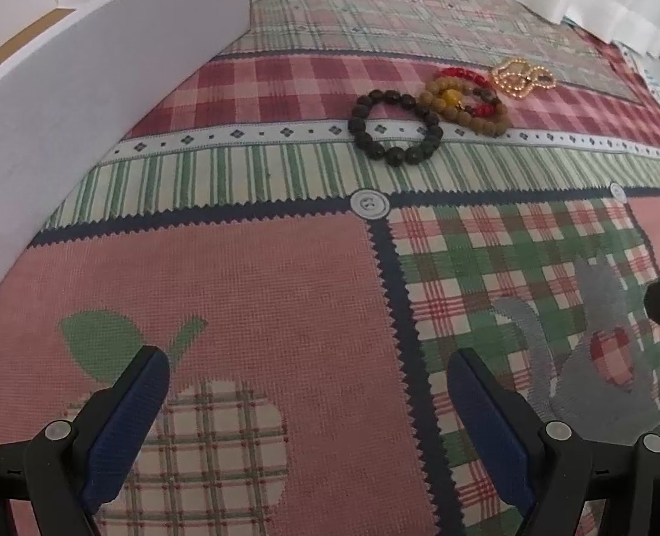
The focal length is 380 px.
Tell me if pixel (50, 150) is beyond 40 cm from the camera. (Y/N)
N
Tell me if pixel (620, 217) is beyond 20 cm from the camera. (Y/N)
Y
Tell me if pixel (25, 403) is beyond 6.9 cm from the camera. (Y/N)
Y
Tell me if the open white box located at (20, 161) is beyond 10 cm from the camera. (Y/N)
Y
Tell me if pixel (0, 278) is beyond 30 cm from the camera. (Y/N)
N
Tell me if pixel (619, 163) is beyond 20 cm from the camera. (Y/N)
Y
